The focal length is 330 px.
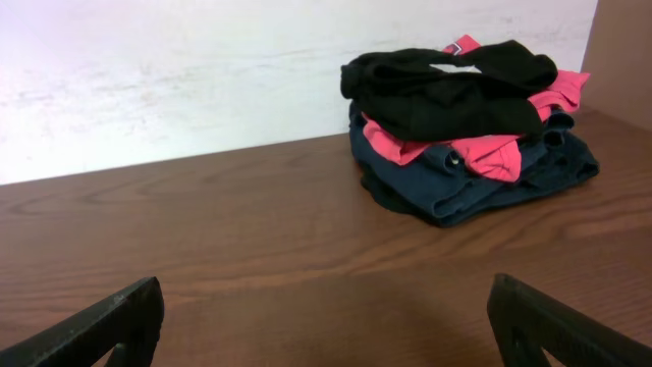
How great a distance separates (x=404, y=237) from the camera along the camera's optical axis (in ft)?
1.196

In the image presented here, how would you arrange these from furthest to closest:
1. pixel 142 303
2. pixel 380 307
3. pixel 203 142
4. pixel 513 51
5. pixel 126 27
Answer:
pixel 203 142 > pixel 126 27 > pixel 513 51 > pixel 380 307 > pixel 142 303

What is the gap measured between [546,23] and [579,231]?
0.411 m

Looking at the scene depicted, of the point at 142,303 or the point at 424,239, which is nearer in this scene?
the point at 142,303

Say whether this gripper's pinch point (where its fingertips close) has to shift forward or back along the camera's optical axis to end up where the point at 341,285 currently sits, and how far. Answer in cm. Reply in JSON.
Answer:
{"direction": "forward", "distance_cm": 22.2}

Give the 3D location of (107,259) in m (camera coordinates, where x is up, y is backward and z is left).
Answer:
(-0.092, -0.388, 0.255)

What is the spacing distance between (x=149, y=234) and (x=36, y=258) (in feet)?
0.447

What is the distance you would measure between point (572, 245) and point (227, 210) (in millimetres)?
397

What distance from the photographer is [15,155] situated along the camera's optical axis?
588 millimetres

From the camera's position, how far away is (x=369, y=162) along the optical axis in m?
0.415

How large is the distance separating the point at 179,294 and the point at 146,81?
1.263 ft

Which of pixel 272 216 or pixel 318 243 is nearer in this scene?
pixel 318 243

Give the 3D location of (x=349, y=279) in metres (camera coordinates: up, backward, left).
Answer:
(-0.095, -0.322, -0.026)

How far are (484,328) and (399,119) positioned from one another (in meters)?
0.210

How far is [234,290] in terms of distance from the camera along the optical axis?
0.327m

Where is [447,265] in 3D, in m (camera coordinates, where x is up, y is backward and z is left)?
(-0.082, -0.323, -0.122)

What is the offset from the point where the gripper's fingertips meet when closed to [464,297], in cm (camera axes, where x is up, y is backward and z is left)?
(-6.7, -19.5, -12.5)

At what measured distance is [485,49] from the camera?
17.12 inches

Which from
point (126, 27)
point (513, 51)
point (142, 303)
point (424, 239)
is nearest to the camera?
point (142, 303)

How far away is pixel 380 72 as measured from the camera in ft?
1.205

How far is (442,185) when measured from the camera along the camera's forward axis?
344 millimetres

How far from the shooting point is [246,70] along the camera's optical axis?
0.553 m

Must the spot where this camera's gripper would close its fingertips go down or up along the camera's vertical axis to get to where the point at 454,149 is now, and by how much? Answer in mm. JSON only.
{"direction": "up", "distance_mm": 69}

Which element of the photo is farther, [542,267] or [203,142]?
[203,142]

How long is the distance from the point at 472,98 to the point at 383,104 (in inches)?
3.58

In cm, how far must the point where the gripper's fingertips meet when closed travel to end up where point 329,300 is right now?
22.1

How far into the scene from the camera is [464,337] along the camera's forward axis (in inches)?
10.14
